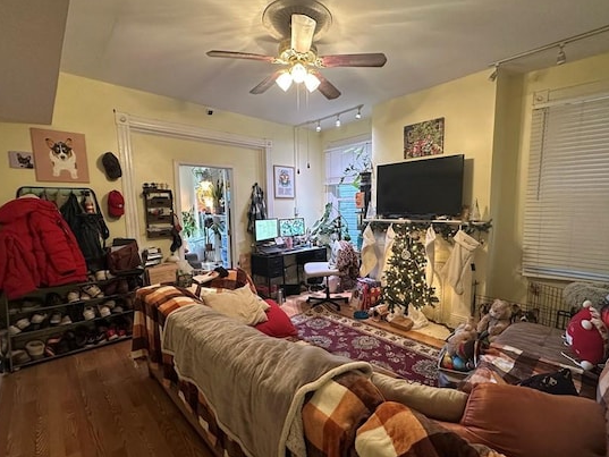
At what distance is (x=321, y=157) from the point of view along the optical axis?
544 cm

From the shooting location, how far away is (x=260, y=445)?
1.08 m

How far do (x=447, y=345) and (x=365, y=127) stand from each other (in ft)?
11.3

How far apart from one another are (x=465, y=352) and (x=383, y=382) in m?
1.38

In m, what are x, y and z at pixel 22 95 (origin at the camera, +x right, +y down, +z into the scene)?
(-1.97, -0.93, 2.25)

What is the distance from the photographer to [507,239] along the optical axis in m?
3.14

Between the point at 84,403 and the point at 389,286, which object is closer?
the point at 84,403

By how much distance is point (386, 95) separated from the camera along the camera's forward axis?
364 cm

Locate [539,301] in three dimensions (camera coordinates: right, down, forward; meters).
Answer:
(2.46, 0.76, 2.93)

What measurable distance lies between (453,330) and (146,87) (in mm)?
4310

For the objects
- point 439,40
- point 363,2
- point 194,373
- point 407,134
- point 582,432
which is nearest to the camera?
point 582,432

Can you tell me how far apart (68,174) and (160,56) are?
151 cm

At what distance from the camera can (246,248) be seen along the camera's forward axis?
15.2 ft

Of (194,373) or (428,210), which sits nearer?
(194,373)

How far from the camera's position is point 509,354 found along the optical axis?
1722mm

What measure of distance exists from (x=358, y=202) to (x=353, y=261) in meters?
0.85

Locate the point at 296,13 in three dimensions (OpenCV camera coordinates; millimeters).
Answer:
(-42, -1441, 2063)

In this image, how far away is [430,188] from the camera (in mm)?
3305

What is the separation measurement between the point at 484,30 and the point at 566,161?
1509 mm

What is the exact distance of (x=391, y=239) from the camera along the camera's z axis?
3687 millimetres

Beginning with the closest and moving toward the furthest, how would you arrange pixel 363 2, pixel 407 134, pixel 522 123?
pixel 363 2, pixel 522 123, pixel 407 134

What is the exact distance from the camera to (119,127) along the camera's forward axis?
3.40 meters

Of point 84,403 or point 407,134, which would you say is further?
point 407,134
